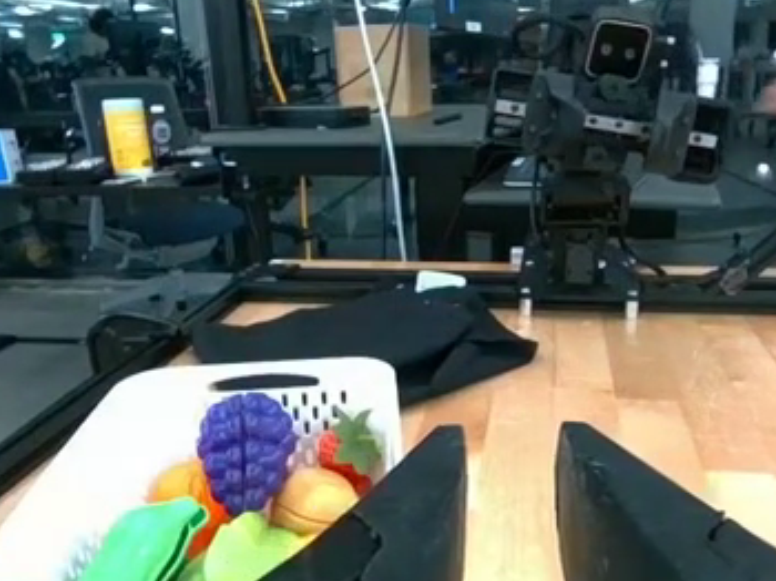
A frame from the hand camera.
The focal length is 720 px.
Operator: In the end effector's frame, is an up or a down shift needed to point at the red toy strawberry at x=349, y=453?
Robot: down
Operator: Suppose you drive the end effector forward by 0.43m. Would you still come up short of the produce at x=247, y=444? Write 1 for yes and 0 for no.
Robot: 0
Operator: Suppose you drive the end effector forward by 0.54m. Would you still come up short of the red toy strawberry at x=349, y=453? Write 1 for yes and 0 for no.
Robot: 0
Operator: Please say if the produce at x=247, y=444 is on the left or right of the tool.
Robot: left
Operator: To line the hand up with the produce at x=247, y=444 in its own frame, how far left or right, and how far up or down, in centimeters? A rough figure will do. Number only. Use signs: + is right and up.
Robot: [-11, -12]
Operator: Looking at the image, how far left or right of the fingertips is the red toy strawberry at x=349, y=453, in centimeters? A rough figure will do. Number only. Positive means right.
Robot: -6
